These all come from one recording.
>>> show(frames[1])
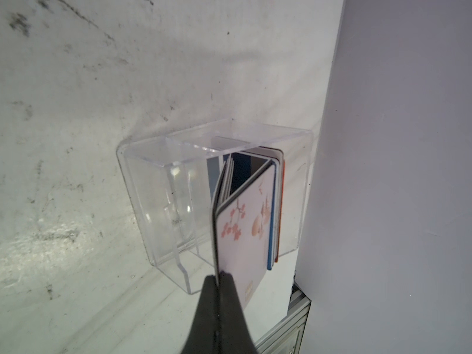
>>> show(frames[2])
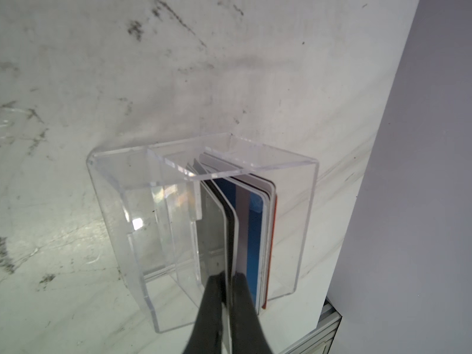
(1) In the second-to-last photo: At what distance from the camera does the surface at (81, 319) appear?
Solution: About 15 centimetres
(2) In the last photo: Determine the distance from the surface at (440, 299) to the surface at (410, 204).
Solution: About 12 centimetres
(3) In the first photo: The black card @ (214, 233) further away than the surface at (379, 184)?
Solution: No
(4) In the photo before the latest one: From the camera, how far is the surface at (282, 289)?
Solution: About 36 centimetres
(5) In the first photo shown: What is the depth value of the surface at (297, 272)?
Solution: About 47 centimetres
